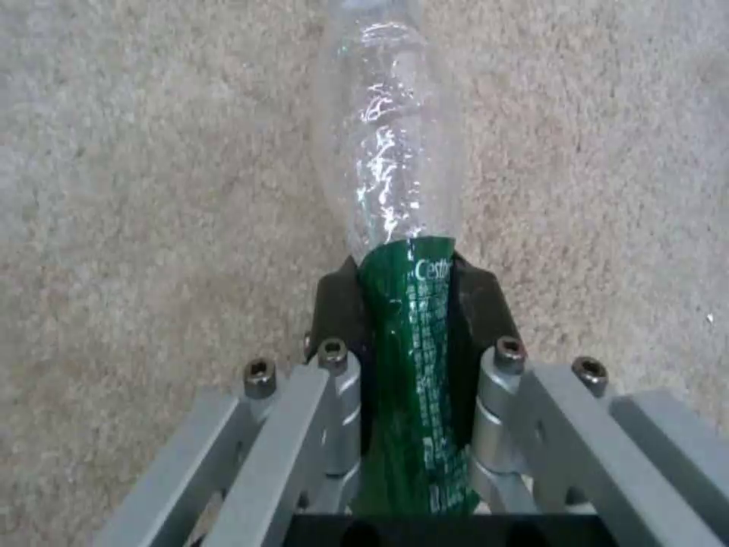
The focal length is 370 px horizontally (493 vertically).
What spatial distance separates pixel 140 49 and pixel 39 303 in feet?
0.233

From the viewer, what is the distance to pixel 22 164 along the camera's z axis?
0.114m

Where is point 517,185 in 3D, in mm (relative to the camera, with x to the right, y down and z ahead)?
(70, -30, 167)

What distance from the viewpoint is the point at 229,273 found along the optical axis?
127 millimetres

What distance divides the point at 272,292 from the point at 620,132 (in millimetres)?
187

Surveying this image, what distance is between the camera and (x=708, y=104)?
8.45 inches

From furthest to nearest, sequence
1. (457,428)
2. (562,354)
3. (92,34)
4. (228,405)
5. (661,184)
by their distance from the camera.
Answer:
(661,184)
(562,354)
(92,34)
(457,428)
(228,405)

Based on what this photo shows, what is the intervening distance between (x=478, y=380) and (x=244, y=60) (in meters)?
0.118

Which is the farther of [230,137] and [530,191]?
[530,191]

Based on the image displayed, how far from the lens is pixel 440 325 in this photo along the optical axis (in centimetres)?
10.4

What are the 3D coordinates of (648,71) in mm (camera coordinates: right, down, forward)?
(158, -84, 204)

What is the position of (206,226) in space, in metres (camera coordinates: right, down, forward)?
(-0.054, -0.012, 0.127)

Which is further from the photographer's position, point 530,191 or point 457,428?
point 530,191

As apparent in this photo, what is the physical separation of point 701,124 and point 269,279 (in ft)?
0.819

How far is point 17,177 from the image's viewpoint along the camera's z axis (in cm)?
11.3

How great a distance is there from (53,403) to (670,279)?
26.2cm

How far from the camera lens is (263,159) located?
0.135 meters

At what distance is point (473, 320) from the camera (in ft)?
0.310

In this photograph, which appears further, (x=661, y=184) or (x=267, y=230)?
(x=661, y=184)

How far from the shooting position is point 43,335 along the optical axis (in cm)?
10.9

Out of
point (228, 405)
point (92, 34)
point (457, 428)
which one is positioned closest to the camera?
point (228, 405)

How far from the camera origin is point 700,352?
185 mm
